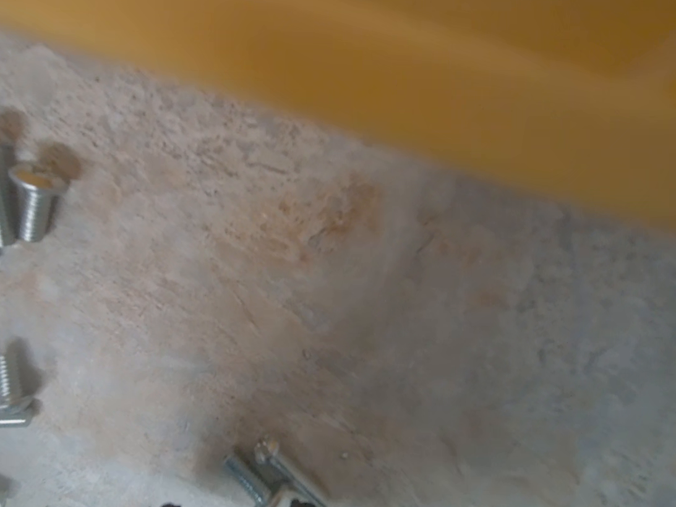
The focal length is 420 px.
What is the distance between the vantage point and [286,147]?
90 millimetres

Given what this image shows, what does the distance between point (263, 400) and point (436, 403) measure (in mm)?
41

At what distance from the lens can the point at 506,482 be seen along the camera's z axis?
0.110 metres

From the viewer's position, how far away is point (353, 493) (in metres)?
0.105

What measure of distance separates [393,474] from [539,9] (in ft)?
0.314

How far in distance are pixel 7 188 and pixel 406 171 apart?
0.288 ft

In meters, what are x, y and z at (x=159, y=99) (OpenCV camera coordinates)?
(-0.038, -0.031, 0.084)

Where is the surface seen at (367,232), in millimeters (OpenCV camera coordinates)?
(5, -4, 95)

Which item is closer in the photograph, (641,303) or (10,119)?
(10,119)

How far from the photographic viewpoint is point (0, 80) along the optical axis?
0.079m

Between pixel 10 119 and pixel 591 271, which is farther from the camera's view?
pixel 591 271

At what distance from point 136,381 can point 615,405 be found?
4.35 inches

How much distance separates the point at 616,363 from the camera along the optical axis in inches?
4.24

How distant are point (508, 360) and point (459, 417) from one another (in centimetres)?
1.6

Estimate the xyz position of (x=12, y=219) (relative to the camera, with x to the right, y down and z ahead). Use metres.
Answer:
(-0.075, -0.008, 0.082)

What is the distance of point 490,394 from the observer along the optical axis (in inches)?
4.15

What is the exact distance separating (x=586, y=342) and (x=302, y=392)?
0.205 ft

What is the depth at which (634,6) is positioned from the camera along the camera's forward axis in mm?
93

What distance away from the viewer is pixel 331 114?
8.9 centimetres

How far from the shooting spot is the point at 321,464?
0.337 ft
